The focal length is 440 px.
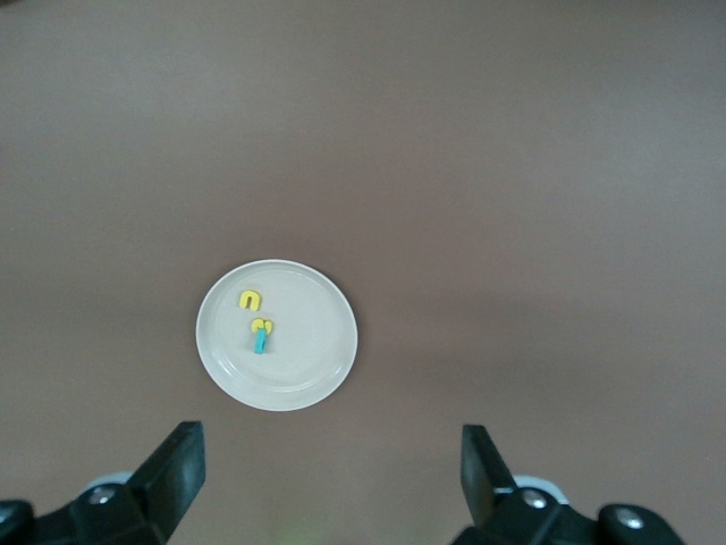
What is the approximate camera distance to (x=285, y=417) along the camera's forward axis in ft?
1.945

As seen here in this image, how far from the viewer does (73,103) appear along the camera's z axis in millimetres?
500

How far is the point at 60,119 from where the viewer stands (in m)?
0.503

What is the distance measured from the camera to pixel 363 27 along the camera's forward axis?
49.1 centimetres

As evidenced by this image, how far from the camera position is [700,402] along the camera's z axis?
60.3cm

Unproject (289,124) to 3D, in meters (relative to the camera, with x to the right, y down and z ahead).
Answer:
(-0.089, -0.175, 0.512)

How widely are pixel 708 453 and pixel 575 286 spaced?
327 millimetres

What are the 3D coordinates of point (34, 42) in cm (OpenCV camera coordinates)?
(-36.9, -25.8, 48.5)

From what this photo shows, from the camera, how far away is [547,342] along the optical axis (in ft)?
1.895

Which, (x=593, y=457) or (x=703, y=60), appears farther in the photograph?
(x=593, y=457)

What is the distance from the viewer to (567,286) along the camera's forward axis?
0.563 meters

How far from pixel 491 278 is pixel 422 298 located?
3.59 inches

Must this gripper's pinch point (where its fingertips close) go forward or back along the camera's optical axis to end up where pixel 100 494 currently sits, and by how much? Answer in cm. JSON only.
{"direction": "back", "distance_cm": 6.1}

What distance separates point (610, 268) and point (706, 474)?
0.348 meters

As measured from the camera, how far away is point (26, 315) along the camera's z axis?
0.552 meters

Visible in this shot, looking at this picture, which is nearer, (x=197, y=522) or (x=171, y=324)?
(x=171, y=324)

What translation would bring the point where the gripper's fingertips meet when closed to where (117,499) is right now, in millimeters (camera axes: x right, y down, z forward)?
(-48, -7, -62)

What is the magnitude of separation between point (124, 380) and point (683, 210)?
0.752 meters

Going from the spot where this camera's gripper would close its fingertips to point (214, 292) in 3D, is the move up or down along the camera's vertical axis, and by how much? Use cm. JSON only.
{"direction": "up", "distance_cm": 3.8}

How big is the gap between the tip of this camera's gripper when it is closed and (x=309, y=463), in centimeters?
49.5

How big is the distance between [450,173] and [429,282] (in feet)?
0.448

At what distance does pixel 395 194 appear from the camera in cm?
53.2

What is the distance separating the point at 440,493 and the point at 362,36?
0.606 meters

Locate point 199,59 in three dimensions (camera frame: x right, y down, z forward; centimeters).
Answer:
(-18.9, -24.3, 49.3)

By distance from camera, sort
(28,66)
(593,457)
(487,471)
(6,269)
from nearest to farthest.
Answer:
(487,471), (28,66), (6,269), (593,457)

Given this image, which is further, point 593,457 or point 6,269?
point 593,457

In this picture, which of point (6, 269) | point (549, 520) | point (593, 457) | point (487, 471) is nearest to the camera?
point (549, 520)
